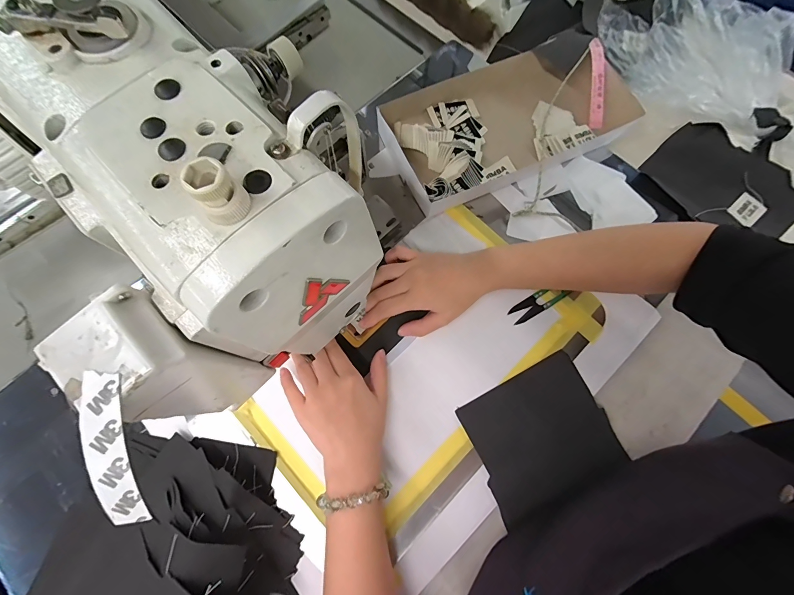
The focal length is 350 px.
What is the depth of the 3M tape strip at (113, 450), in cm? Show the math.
Edges: (90, 371), (126, 525)
Physical span ~ 6.6 cm
Span in pixels = sqrt((126 - 90)**2 + (525 - 371)**2) = 158 px
Distance = focal length * physical span / span in pixels = 350 * 6.6 / 158 = 14.6 cm
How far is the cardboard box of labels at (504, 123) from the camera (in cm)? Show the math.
Edges: (370, 176), (617, 72)
Physical span ~ 35.7 cm
Span in pixels = sqrt((617 - 370)**2 + (176 - 72)**2) = 268 px
Distance = focal length * physical span / span in pixels = 350 * 35.7 / 268 = 46.6 cm
